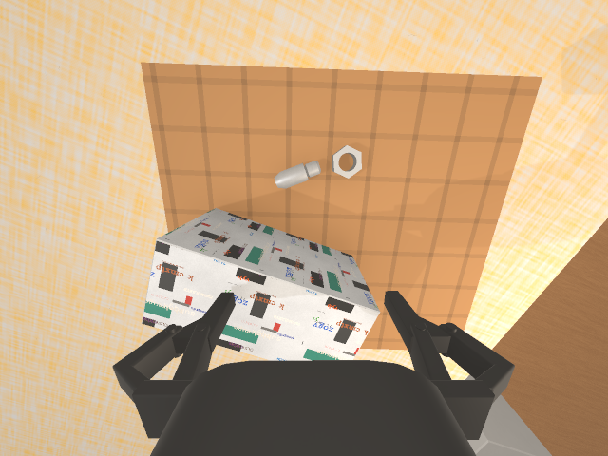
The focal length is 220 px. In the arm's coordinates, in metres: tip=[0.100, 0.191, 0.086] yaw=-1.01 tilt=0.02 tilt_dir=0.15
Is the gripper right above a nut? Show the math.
Nut: pixel (355, 161)
Spot straight below the gripper: (308, 293)
Error right in the picture ~ 0.047 m
Error up in the picture ~ 0.083 m
Picture right, in the arm's axes = (cos(yaw), sin(yaw)) = (cos(-1.01), sin(-1.01)) = (0.532, -0.847)
Picture up, in the arm's axes = (-sin(yaw), cos(yaw)) = (0.847, 0.532)
Move = error right * picture right + error up * picture up = 0.047 * (0.532, -0.847) + 0.083 * (0.847, 0.532) = (0.095, 0.004) m
Goal = tip + move = (0.100, 0.191) + (0.095, 0.004) = (0.195, 0.195) m
Length of the move = sqrt(0.095**2 + 0.004**2) = 0.095 m
Lined up (within 0.02 m)? 0.095 >= 0.02, so no
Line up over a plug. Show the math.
Plug: pixel (296, 175)
Spot straight below the gripper: (308, 293)
Error right in the picture ~ -0.009 m
Error up in the picture ~ 0.073 m
Picture right, in the arm's axes = (cos(yaw), sin(yaw)) = (cos(-1.01), sin(-1.01)) = (0.532, -0.847)
Picture up, in the arm's axes = (-sin(yaw), cos(yaw)) = (0.847, 0.532)
Move = error right * picture right + error up * picture up = -0.009 * (0.532, -0.847) + 0.073 * (0.847, 0.532) = (0.057, 0.046) m
Goal = tip + move = (0.100, 0.191) + (0.057, 0.046) = (0.157, 0.237) m
Length of the move = sqrt(0.057**2 + 0.046**2) = 0.073 m
Lined up to begin with (within 0.02 m)? 0.073 >= 0.02, so no
